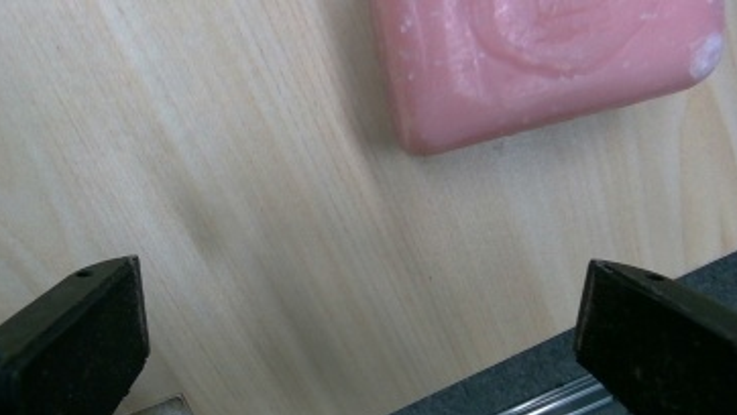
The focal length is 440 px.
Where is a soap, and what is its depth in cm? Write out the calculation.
Location: (542, 64)
Opposite edges: (389, 77), (703, 77)
Size in pixels = 703 - 389 = 314 px
Physical size ≈ 7.4 cm
Depth = focal length · physical size / size in pixels = 440 · 7.4 / 314 = 10.4 cm
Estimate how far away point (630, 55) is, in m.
0.099
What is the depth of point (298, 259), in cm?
13.8
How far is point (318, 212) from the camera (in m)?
0.134
